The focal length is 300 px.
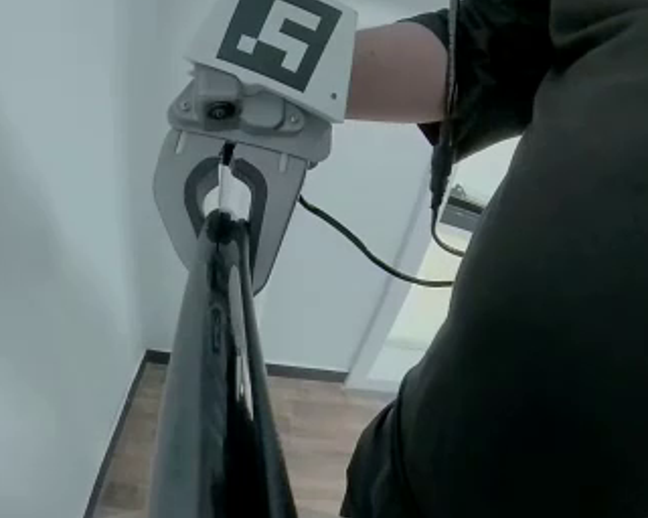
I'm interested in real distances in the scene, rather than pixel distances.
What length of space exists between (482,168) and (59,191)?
6.677 ft

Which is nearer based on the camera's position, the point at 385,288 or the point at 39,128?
the point at 39,128

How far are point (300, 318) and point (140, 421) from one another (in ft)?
2.746

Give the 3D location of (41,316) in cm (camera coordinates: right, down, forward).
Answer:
(-57.0, 8.2, 45.1)

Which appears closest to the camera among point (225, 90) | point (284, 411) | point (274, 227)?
point (225, 90)

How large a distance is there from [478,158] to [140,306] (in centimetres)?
195.9

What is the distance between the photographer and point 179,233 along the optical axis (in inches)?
7.76

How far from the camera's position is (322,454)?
1128 mm

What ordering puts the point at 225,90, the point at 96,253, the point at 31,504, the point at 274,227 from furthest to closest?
1. the point at 96,253
2. the point at 31,504
3. the point at 274,227
4. the point at 225,90

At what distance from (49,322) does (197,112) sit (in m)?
0.629

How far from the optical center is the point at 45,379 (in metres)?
0.444

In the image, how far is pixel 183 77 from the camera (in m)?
0.916

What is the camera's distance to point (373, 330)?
4.749 feet

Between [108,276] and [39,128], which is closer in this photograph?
[39,128]

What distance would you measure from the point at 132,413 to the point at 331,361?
3.245 ft

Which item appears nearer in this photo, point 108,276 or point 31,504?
point 31,504

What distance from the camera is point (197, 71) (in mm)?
159

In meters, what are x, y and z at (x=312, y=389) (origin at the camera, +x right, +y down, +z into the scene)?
(-0.033, 0.650, 1.474)

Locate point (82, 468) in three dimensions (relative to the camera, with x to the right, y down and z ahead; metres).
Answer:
(-0.676, 0.579, 0.548)

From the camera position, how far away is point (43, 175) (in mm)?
463

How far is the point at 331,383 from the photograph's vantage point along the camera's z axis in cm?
155.7

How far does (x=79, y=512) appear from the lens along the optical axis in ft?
1.594

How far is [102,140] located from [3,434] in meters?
0.790
